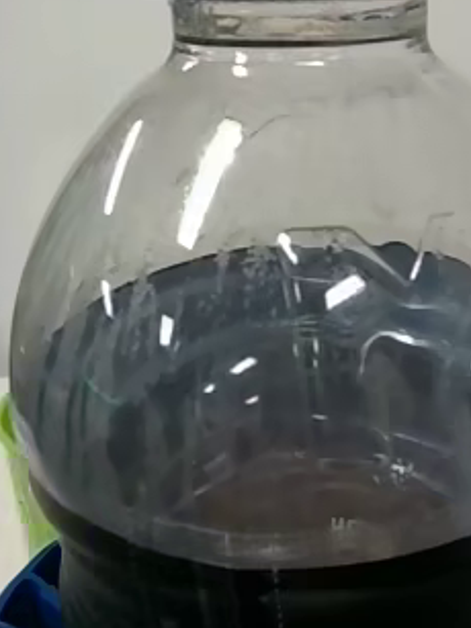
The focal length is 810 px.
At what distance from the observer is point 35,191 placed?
82.2 centimetres

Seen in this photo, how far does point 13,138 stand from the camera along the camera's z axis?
0.83 meters

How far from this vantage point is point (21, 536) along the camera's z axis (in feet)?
2.48

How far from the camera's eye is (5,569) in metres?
0.71

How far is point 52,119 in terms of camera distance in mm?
752

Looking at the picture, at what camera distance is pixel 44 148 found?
2.561ft

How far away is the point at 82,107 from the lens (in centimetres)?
69.7
